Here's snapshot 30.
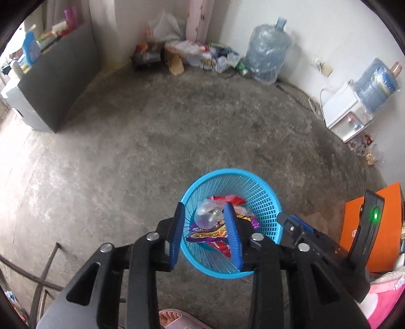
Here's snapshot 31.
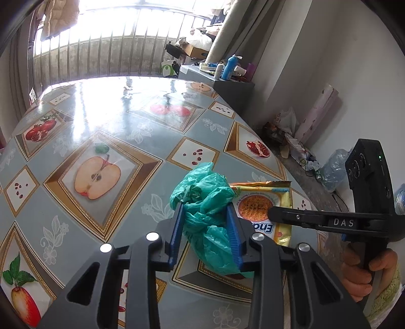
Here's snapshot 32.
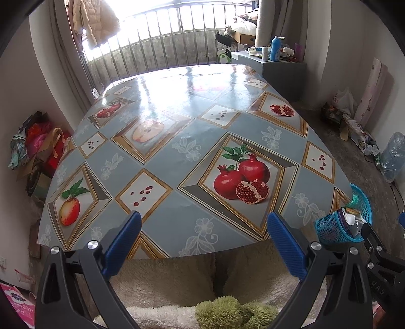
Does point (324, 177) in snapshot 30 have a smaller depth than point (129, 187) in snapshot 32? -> no
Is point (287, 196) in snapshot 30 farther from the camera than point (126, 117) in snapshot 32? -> yes
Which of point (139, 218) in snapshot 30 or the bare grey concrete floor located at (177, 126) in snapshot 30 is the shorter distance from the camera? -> point (139, 218) in snapshot 30
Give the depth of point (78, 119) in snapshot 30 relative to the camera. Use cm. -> 50.7 centimeters
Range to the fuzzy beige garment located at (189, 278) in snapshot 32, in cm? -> 16.0 centimeters
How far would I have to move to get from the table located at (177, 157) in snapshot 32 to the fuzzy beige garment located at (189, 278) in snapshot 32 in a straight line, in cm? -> 17.8 centimeters
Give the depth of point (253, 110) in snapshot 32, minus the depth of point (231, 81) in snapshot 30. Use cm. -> -39.9 centimeters
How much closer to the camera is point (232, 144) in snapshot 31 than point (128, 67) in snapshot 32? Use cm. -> 147.1 centimeters
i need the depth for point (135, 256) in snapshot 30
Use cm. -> 6.1 centimeters
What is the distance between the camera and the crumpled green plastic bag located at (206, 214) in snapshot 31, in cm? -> 11.1 centimeters
